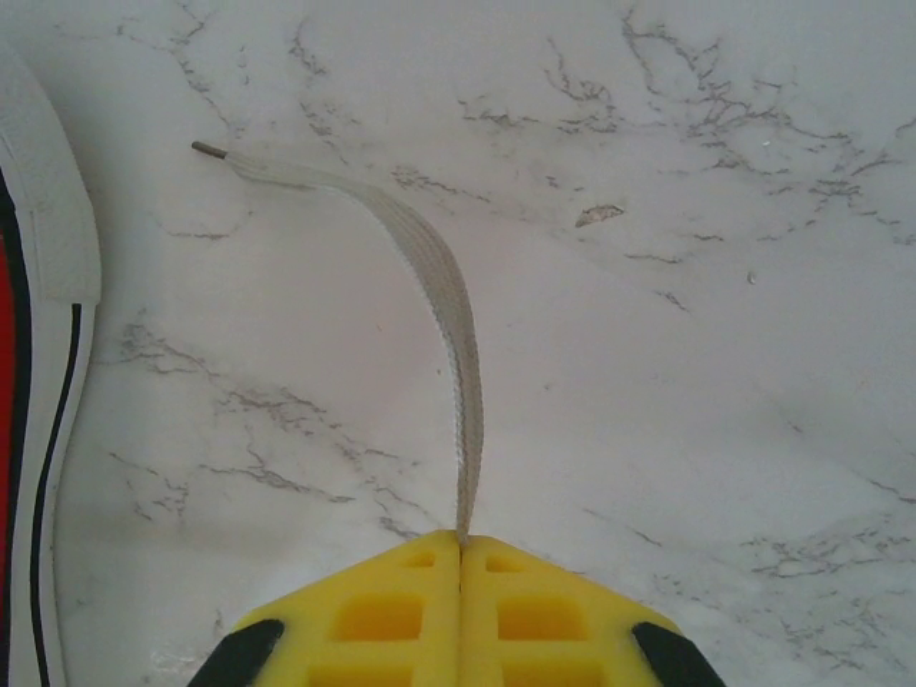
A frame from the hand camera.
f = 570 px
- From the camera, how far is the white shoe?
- 14.3 cm
